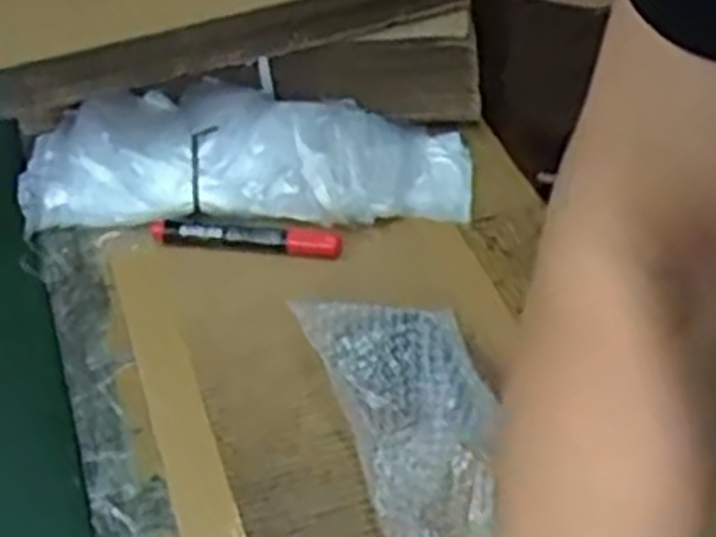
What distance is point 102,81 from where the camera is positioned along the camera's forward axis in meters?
0.71

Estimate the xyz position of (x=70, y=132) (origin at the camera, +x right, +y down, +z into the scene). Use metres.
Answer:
(-0.213, -0.101, 0.754)

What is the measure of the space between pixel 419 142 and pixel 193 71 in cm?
17.7

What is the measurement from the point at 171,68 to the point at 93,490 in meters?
0.30

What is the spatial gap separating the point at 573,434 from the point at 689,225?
2.98 inches

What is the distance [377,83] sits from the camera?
77.6cm

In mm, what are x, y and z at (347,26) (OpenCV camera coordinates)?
(-8, -173, 744)

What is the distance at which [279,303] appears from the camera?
689mm

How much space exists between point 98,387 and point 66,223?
14.9 cm

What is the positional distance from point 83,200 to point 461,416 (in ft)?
1.11

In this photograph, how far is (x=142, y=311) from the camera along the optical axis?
26.83 inches

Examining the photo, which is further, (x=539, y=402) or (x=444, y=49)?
(x=444, y=49)

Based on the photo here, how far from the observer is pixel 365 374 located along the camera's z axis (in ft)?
1.96

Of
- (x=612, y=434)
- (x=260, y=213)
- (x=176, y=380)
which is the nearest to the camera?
(x=612, y=434)

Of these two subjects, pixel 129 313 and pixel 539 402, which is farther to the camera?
pixel 129 313

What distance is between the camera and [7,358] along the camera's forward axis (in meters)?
0.77

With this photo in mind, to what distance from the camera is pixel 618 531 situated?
34.7 cm

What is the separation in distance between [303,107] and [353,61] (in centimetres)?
5.1

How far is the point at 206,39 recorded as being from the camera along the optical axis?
715 mm

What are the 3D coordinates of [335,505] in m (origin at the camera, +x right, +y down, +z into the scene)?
(-0.013, 0.132, 0.585)

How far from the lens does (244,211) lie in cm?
71.9

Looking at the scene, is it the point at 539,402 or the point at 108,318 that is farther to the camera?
the point at 108,318

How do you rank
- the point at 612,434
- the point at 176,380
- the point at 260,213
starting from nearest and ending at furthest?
the point at 612,434 → the point at 176,380 → the point at 260,213
